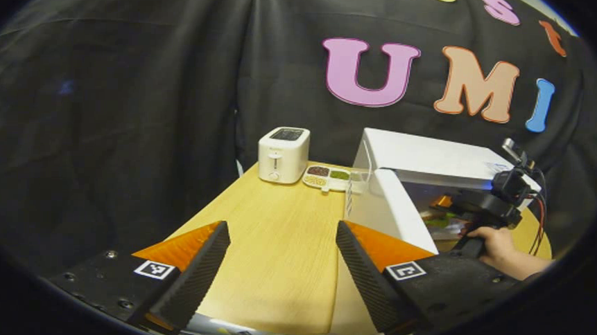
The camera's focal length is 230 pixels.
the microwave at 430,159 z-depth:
14.2in.
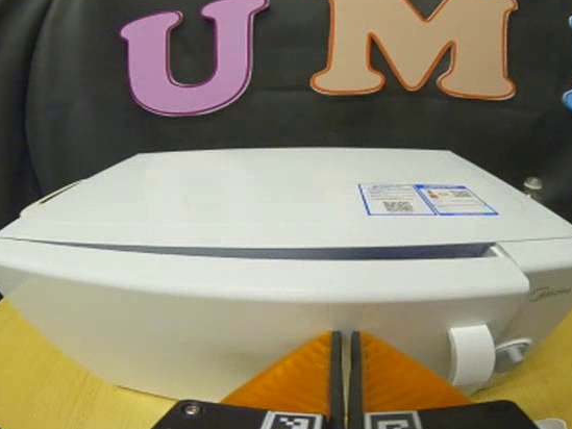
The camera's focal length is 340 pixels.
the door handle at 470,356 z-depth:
5.2in.
